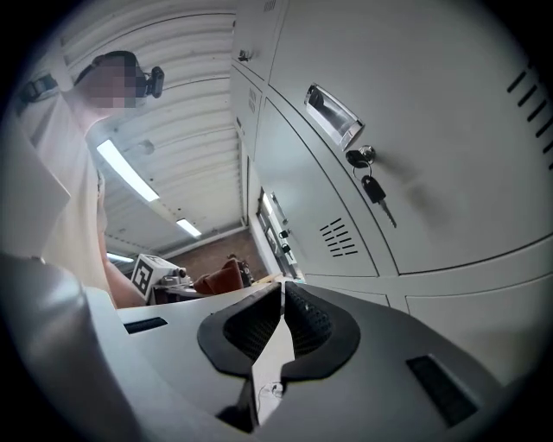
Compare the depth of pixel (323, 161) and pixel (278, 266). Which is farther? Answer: pixel (278, 266)
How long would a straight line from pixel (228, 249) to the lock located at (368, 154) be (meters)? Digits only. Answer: 3.93
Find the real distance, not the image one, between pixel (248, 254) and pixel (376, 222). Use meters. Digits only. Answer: 3.79
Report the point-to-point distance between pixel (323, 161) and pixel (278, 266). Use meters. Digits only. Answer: 3.42
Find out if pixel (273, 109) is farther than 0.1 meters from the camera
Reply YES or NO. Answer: YES
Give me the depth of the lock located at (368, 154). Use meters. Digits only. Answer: 0.11
